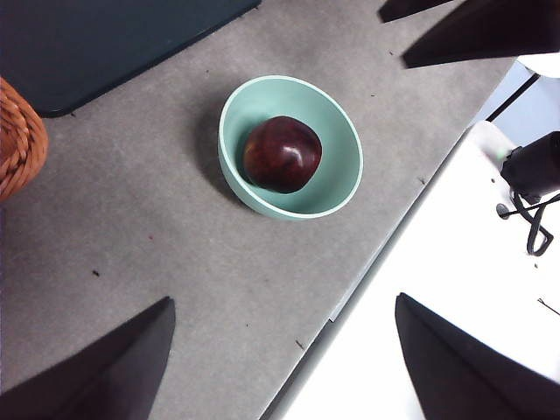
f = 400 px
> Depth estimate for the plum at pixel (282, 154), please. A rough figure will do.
30 cm
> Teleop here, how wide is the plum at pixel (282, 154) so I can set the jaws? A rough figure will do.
6 cm
